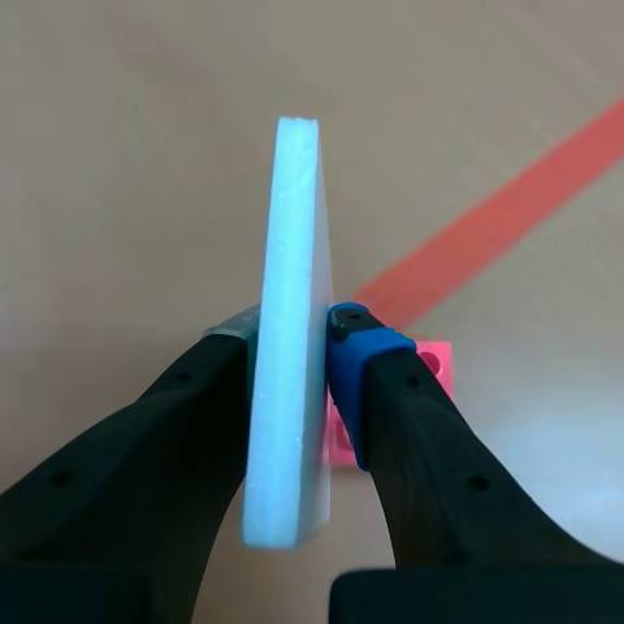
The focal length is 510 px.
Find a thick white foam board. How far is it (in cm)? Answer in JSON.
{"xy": [289, 477], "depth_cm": 7.2}
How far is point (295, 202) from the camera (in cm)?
8.3
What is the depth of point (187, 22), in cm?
21.6
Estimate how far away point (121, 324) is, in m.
0.164
